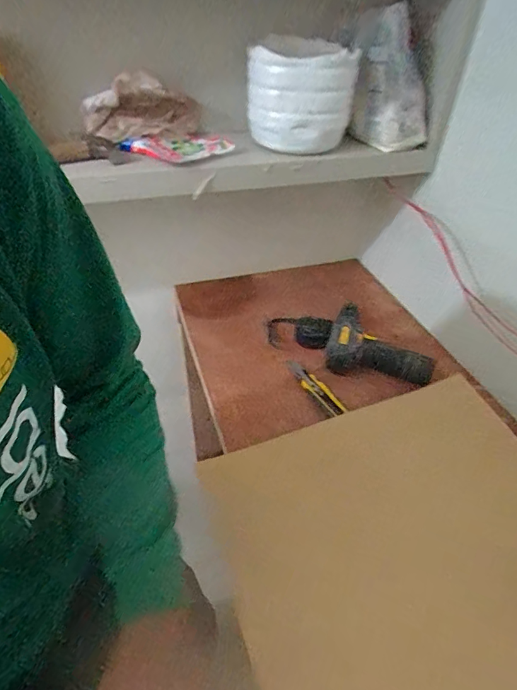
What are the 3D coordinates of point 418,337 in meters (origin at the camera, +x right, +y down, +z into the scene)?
(0.326, -0.016, 0.852)

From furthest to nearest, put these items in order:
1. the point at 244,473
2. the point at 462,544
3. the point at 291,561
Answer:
the point at 244,473 → the point at 291,561 → the point at 462,544

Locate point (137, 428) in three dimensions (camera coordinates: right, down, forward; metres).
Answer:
(-0.116, 0.080, 0.402)

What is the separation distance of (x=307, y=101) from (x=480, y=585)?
72.6 cm

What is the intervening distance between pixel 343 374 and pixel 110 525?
1.533ft

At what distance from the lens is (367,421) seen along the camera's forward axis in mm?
667

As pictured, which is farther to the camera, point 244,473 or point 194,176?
point 244,473

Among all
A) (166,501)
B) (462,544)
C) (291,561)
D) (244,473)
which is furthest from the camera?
(244,473)

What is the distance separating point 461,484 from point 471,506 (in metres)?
0.03

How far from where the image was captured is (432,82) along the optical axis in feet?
1.80

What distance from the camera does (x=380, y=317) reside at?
0.93 metres

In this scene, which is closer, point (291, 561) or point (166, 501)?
point (166, 501)

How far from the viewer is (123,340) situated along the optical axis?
0.36 m

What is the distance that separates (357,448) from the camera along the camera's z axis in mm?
672

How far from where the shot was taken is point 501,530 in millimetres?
583

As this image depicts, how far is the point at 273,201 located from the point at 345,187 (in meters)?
0.16

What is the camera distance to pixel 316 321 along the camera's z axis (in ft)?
2.67

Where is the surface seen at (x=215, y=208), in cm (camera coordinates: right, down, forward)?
(-9.3, -29.9, 91.9)

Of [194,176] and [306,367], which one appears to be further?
[306,367]

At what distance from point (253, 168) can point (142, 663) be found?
64.6 centimetres

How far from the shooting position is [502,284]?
68.5 centimetres

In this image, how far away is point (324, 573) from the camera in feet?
2.09

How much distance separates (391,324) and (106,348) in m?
0.68
